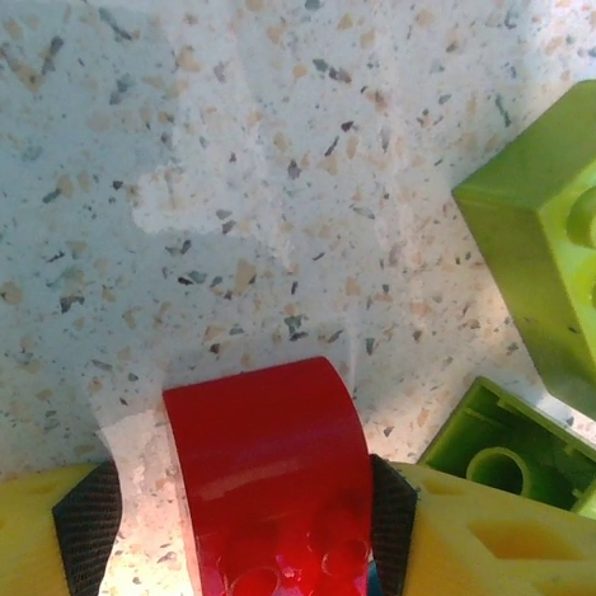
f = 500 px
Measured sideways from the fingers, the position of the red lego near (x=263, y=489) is 0.004 m right.
